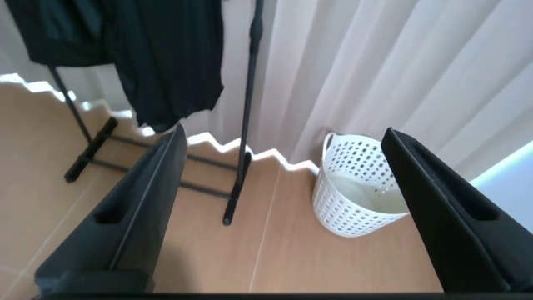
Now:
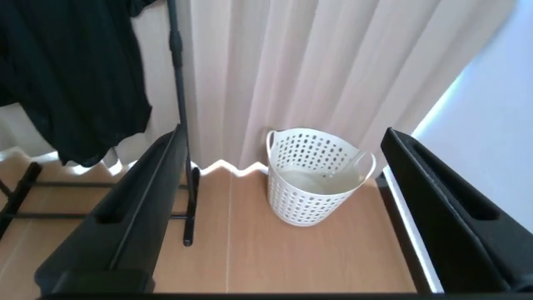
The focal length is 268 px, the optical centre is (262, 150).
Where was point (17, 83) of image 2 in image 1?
[117, 48]
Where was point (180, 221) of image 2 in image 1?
[223, 199]
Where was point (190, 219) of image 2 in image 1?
[233, 200]
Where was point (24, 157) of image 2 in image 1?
[106, 110]
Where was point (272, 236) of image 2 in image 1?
[308, 237]
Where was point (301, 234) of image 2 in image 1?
[337, 243]
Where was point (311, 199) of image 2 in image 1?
[357, 212]
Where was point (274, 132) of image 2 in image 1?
[333, 135]
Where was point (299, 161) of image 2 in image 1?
[352, 168]
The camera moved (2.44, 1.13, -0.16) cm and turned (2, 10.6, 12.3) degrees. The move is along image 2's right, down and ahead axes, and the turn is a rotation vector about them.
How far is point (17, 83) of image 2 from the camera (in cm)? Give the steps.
Match in image 1: (117, 48)
Lens distortion: small
Corrected for the turn = (117, 48) rotated by (-2, -10.6, -12.3) degrees = (26, 88)
Parallax in x = 26 - 17 = 9 px, too small to triangulate
Depth: about 58.2 cm
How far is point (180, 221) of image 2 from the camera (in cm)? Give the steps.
Match in image 1: (223, 199)
Lens distortion: small
Corrected for the turn = (223, 199) rotated by (-2, -10.6, -12.3) degrees = (183, 224)
Parallax in x = 183 - 180 = 3 px, too small to triangulate
Depth: about 118.9 cm
